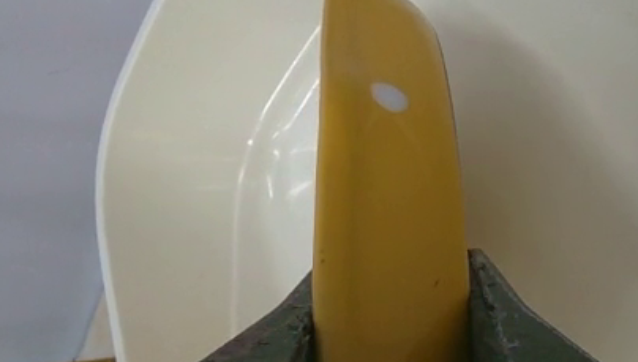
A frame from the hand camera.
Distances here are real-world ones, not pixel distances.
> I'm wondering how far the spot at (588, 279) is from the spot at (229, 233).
~0.181 m
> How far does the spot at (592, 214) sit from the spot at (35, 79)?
~0.361 m
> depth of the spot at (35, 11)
~0.423 m
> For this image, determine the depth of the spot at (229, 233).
~0.337 m
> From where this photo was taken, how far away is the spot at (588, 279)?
~0.208 m
